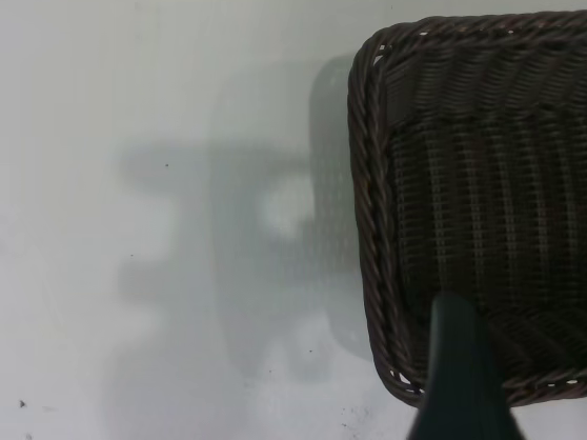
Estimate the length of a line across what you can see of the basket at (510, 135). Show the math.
Actual size: about 19.6 cm
Edge pixels: (508, 15), (528, 402)
Apparent size = sqrt((528 - 508)^2 + (402 - 15)^2) = 388 px
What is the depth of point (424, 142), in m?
0.414
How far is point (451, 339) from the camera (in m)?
0.107
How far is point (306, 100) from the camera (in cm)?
41.9
